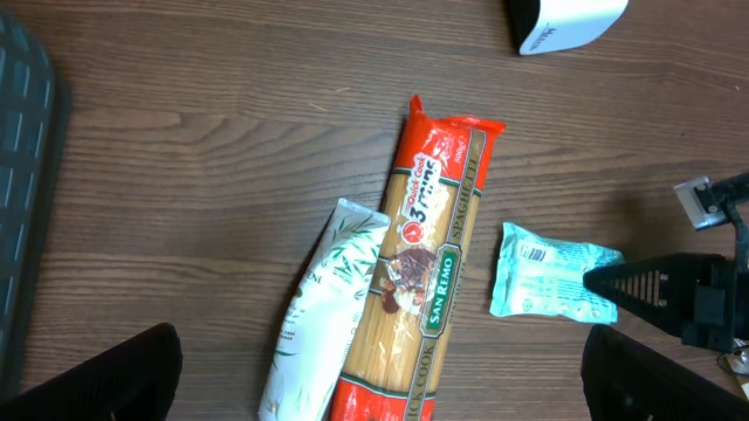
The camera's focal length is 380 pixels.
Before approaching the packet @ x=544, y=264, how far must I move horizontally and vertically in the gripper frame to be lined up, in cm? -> right: 15.9 cm, down: 13.0 cm
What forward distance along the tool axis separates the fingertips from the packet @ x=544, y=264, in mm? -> ~229 mm
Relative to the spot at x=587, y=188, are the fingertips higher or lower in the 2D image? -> lower
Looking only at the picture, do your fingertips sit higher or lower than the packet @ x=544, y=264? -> lower
